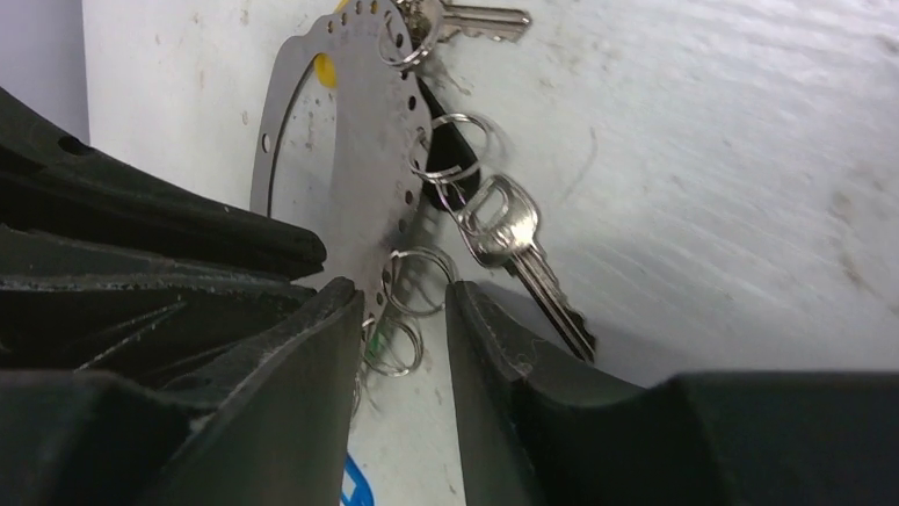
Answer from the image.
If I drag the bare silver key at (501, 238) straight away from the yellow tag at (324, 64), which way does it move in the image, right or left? Right.
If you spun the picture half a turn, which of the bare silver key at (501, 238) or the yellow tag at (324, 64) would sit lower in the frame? The yellow tag.
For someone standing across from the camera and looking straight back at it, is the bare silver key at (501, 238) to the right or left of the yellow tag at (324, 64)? Left.
